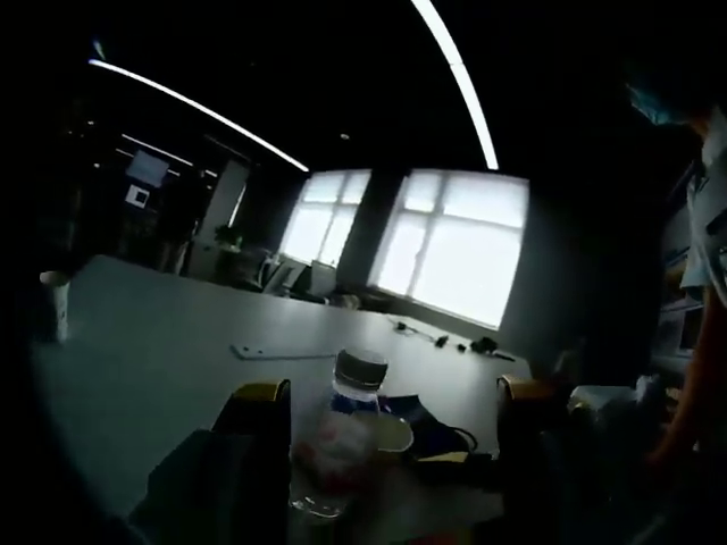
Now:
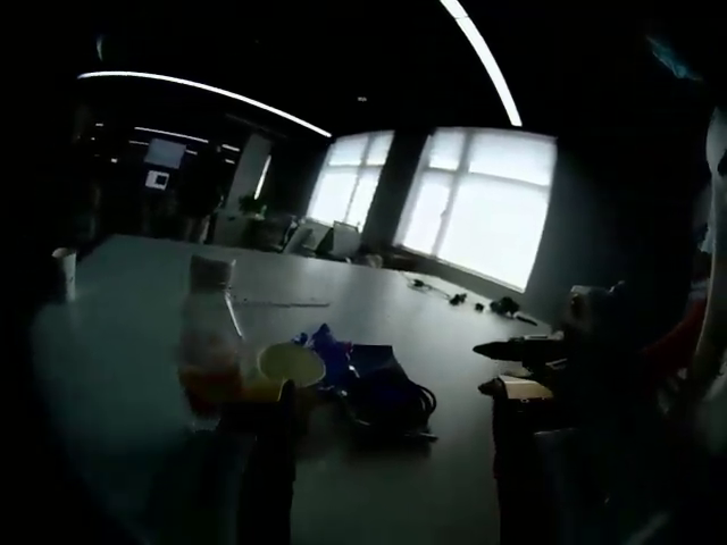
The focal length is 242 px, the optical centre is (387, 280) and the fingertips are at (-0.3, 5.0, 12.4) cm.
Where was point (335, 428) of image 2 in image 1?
[408, 479]
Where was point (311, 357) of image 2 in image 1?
[399, 424]
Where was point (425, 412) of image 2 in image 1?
[470, 450]
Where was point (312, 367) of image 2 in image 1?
[401, 433]
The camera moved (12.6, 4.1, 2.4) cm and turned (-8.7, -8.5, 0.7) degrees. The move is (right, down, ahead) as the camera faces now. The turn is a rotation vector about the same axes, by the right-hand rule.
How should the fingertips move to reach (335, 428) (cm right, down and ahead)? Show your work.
Match in image 1: (408, 479)
Lens distortion: too large to triangulate
Estimated depth ≈ 23.0 cm
Right of the camera ≈ -5.8 cm
Down from the camera ≈ 16.6 cm
Offset = (right, down, depth) - fingertips = (-5.8, 16.6, 23.0) - (-0.3, 5.0, 12.4) = (-5.5, 11.6, 10.6) cm
Between the fingers? no
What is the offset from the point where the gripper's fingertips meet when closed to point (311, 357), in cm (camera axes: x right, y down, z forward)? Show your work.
Match in image 1: (399, 424)
Lens distortion: large, but it mostly cancels out here
With the camera's turn undone = (399, 424) rotated by (8.7, 8.5, -0.7) degrees = (435, 380)
Parallax in x = 435 - 311 = 124 px
Pixels from centre = 435 - 387 = 48 px
Depth = (focal length · move right - pixels from centre · move ahead) / parallax = (242 · 12.6 - 48 · 2.4) / 124 = (3049.2 - 115.2) / 124 = 2934 / 124 = 23.7 cm
Right of the camera ≈ -8.0 cm
Down from the camera ≈ 8.0 cm
Offset = (right, down, depth) - fingertips = (-8.0, 8.0, 23.7) - (-0.3, 5.0, 12.4) = (-7.7, 3.0, 11.3) cm
Between the fingers? no
